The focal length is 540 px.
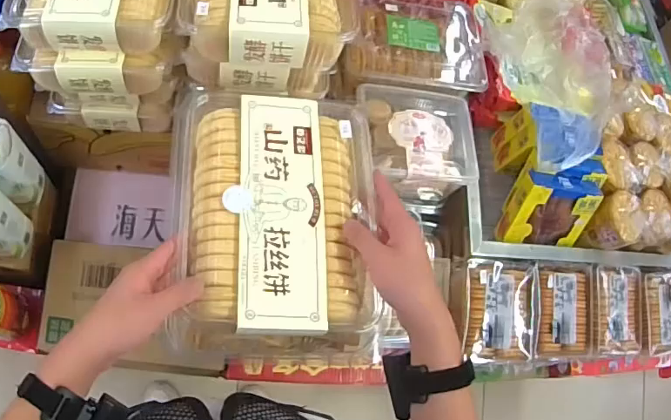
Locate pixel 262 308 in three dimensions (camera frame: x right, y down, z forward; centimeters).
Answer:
(-6.5, 9.0, 48.3)

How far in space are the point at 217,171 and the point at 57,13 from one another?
25.4 cm

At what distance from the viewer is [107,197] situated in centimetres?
94.1

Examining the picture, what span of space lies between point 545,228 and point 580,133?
17.8 cm

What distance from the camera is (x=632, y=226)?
85.2 centimetres

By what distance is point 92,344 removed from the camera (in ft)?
1.301

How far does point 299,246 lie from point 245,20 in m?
0.242

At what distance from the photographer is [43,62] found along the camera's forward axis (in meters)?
0.578

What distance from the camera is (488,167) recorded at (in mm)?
985

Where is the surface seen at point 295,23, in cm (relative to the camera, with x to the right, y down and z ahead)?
(-3.6, -19.8, 54.7)

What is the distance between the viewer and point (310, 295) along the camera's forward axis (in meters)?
0.502

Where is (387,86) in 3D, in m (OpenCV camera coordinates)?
(0.090, -0.198, 0.857)

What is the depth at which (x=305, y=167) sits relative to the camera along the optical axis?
1.822 feet

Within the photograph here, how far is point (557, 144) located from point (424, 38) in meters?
0.283

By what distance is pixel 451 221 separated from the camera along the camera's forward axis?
907mm

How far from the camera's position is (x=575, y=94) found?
790 mm

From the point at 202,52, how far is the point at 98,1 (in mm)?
134
